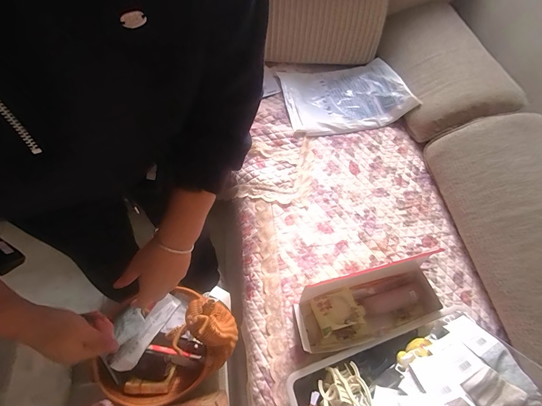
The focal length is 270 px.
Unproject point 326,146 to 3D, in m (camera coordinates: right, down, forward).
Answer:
(0.221, -0.225, 1.088)

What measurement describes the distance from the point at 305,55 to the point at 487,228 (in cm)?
105.6

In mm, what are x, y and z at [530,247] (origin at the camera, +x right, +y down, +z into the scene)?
(711, 123, 745)

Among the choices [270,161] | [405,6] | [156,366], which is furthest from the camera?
[405,6]

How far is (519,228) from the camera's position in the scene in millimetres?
780

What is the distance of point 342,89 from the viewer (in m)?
1.208

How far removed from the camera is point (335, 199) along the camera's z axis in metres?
0.966

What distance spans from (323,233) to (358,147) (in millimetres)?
420

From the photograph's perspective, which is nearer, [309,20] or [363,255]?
[363,255]

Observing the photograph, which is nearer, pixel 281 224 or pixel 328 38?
pixel 281 224

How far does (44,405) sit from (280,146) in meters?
0.942

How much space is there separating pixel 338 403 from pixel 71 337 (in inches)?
20.90

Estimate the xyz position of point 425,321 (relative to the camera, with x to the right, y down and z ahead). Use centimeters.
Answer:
(40.1, 30.8, 70.9)

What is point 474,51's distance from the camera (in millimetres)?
1046

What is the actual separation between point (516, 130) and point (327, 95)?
0.678m

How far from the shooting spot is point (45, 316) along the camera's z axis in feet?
1.160

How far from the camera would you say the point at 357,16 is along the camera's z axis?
1203mm

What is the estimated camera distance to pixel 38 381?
0.541 m

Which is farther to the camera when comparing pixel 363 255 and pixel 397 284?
pixel 363 255

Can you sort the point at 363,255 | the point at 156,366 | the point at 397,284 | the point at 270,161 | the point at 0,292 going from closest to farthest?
the point at 0,292 → the point at 156,366 → the point at 397,284 → the point at 363,255 → the point at 270,161

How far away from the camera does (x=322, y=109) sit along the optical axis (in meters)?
1.163

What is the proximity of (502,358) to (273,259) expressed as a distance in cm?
57.8

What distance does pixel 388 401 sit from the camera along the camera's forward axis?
553mm
